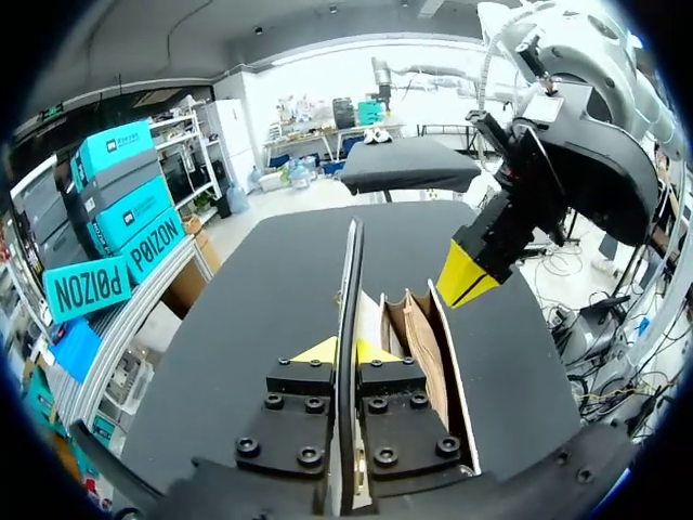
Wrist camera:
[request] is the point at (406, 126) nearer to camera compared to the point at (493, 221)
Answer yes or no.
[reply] No
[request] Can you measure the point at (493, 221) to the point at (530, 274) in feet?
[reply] 5.9 feet
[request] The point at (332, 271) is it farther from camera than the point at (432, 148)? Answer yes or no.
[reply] No
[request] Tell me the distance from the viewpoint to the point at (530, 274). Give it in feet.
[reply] 4.4 feet
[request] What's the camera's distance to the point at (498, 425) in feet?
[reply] 0.6 feet
